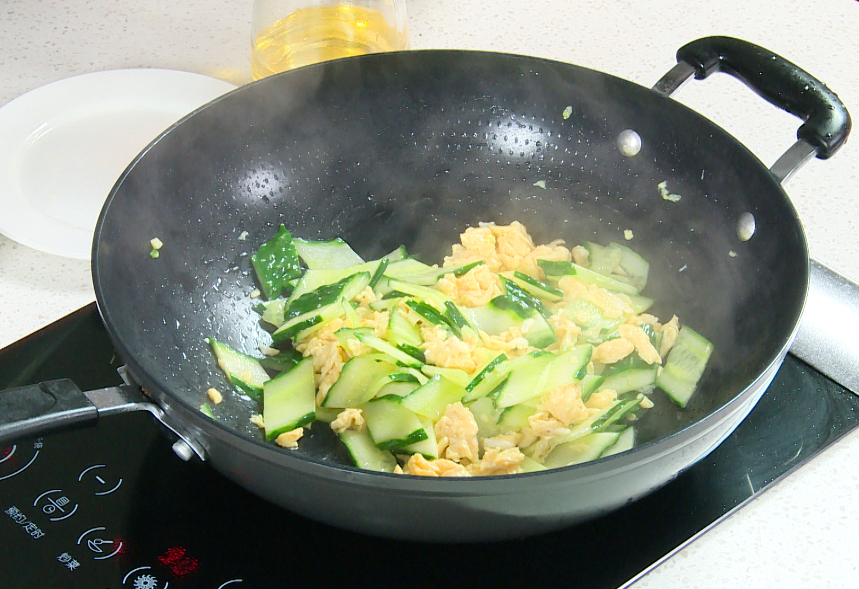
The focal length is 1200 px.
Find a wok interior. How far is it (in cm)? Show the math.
Position in the image: (428, 196)
Opposite edges: (104, 211), (789, 206)
Size in pixels = √((789 − 104)² + (211 − 206)²) = 685 px
Real size ≈ 34.1 cm
Depth = focal length × real size / size in pixels = 1200 × 34.1 / 685 = 59.7 cm
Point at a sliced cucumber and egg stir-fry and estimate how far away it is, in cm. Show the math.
Position in the image: (461, 352)
Opposite edges: (214, 349), (709, 355)
Size in pixels = √((709 − 214)² + (355 − 349)²) = 495 px
Real size ≈ 23.1 cm
Depth = focal length × real size / size in pixels = 1200 × 23.1 / 495 = 56.0 cm
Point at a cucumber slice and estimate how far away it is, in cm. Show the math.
Position in the image: (586, 275)
Opposite edges: (537, 262), (637, 291)
Size in pixels = √((637 − 537)² + (291 − 262)²) = 104 px
Real size ≈ 5.2 cm
Depth = focal length × real size / size in pixels = 1200 × 5.2 / 104 = 60.0 cm
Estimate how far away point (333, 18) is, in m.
0.67
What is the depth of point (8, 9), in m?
0.74
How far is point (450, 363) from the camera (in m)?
0.55
